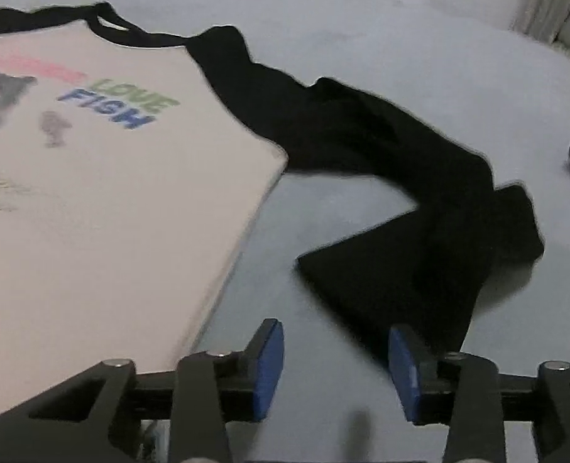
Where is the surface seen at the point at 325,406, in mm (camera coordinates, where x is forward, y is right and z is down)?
(173, 15, 68)

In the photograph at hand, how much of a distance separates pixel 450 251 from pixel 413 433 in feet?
0.300

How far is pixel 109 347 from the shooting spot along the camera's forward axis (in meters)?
0.168

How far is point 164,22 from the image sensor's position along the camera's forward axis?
0.475 meters

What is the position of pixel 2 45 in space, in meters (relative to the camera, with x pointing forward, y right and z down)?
(0.346, -0.262, -0.165)

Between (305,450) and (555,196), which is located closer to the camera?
(305,450)

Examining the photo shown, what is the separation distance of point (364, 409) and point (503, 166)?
0.303 m

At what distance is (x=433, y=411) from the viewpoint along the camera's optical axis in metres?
0.086

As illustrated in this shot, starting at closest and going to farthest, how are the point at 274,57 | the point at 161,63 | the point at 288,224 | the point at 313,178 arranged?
the point at 288,224, the point at 313,178, the point at 161,63, the point at 274,57

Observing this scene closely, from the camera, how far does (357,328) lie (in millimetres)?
207

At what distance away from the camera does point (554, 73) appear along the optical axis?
0.855 m

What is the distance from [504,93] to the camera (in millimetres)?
585

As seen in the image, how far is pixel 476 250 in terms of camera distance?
0.220 metres

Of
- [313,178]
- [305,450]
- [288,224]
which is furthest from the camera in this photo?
[313,178]

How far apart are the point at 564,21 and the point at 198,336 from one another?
2416 mm

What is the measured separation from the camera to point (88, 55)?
1.177ft

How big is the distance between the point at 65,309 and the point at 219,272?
0.071 metres

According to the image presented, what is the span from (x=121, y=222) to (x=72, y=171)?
5.0cm

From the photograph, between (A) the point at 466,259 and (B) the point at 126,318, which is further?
(A) the point at 466,259

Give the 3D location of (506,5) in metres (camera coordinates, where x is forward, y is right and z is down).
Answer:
(2.024, 1.118, -1.178)

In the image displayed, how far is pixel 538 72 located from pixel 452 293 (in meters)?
0.792

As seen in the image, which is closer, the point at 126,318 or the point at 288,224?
the point at 126,318

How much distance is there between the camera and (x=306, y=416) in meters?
0.168
